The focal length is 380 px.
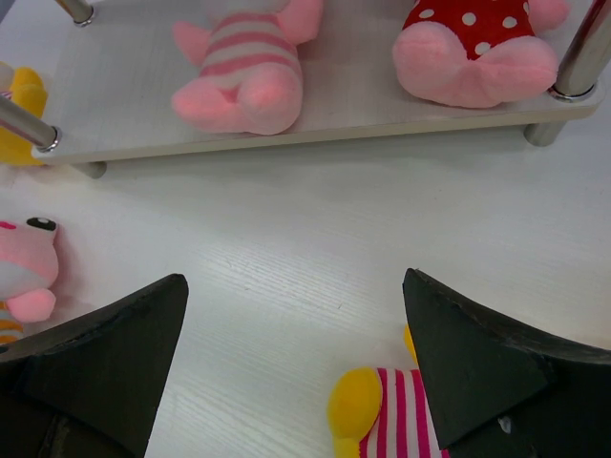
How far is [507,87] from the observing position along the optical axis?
0.745 feet

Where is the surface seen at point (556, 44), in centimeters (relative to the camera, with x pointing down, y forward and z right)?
(-13.6, 27.0, 18.0)

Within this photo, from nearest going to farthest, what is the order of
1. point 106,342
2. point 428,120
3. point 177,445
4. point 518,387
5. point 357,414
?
point 518,387, point 106,342, point 357,414, point 428,120, point 177,445

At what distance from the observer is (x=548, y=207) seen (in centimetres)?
30.2

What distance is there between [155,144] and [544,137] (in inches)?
13.08

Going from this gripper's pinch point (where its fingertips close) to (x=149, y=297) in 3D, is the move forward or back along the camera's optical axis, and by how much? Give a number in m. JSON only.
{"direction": "back", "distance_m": 0.034}

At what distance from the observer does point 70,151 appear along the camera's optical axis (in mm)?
361

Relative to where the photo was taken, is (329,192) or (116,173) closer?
(329,192)

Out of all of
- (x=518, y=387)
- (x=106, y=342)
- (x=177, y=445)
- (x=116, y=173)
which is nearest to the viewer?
(x=518, y=387)

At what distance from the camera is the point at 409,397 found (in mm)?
229

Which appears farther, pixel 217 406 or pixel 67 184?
pixel 67 184

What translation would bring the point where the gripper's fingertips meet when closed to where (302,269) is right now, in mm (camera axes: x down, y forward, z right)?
(14, 189, 1)

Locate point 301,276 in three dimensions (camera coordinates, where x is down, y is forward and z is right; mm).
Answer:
(39, 336, -5)

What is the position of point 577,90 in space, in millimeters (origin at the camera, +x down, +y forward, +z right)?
(-95, 250, 181)

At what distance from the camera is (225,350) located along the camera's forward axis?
0.332m

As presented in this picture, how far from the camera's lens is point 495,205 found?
12.30 inches

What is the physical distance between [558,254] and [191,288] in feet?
1.033

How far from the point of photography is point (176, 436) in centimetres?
31.9

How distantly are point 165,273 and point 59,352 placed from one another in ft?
1.023

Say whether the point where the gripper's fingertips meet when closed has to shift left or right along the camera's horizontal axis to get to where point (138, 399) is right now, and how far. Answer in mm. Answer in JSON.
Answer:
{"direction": "left", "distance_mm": 43}

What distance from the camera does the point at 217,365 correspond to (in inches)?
12.98

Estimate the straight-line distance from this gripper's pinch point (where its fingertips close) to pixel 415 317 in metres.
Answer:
0.048

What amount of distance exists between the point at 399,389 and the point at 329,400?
4.4 centimetres

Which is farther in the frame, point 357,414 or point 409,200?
point 409,200

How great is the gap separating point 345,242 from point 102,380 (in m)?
0.262

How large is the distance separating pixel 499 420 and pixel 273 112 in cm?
22.5

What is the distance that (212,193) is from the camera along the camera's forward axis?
0.386 meters
